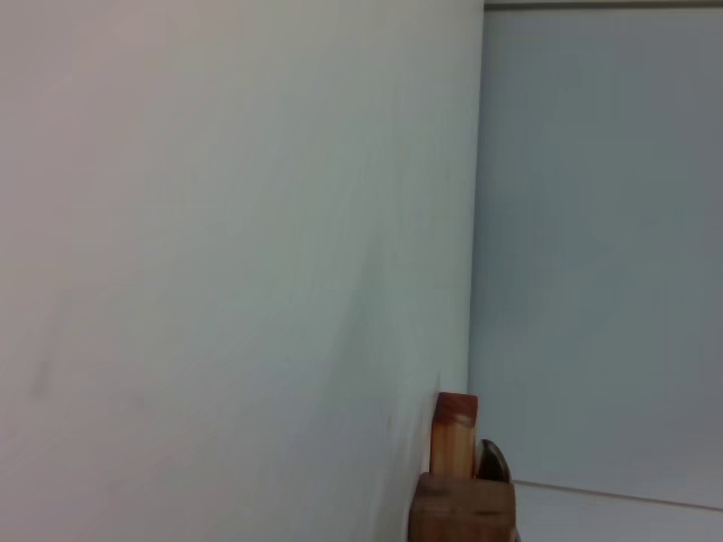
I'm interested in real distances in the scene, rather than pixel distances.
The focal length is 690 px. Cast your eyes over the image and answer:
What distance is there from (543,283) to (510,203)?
6.5cm

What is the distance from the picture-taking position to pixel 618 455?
21.04 inches

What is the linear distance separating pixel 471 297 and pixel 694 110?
190 mm

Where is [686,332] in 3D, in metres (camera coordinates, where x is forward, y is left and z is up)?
(0.480, -0.229, -0.041)

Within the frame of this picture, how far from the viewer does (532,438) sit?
1.797 feet

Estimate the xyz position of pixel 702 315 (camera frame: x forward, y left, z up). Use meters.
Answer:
(0.471, -0.236, -0.028)

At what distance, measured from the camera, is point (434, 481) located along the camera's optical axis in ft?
0.72

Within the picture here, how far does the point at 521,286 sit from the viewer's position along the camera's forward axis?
1.626ft

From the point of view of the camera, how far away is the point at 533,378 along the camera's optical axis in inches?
20.70

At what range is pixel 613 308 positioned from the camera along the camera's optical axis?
1.591 feet

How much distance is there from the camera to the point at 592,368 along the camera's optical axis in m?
0.51

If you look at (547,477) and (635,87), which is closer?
(635,87)

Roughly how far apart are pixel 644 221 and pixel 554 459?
0.21 m

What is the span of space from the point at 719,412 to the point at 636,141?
0.701 ft

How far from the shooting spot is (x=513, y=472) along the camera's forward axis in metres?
0.57

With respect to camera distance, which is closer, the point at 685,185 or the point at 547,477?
the point at 685,185
